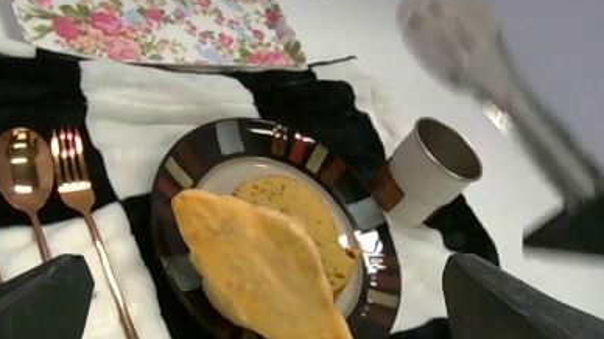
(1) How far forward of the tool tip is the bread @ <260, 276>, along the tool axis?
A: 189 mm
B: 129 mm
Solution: B
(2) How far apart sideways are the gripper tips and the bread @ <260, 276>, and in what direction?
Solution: 11 mm left.
